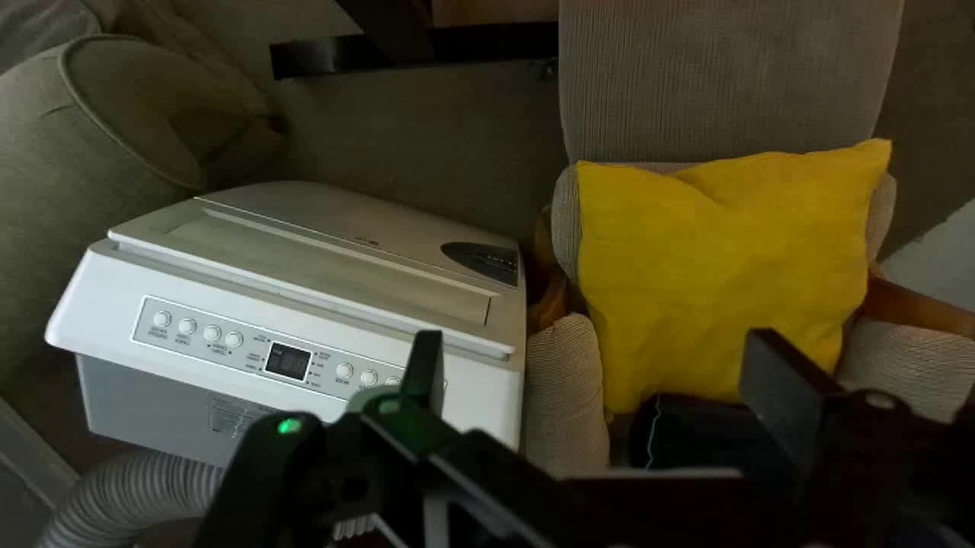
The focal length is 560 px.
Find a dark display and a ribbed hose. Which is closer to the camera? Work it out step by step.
Dark display: at (289, 358), depth: about 56.4 cm
Ribbed hose: at (150, 488), depth: about 78.8 cm
Comparison: 56.4 < 78.8
Closer to the camera: dark display
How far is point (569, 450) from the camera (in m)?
0.831
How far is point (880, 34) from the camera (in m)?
0.821
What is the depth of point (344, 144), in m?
1.352
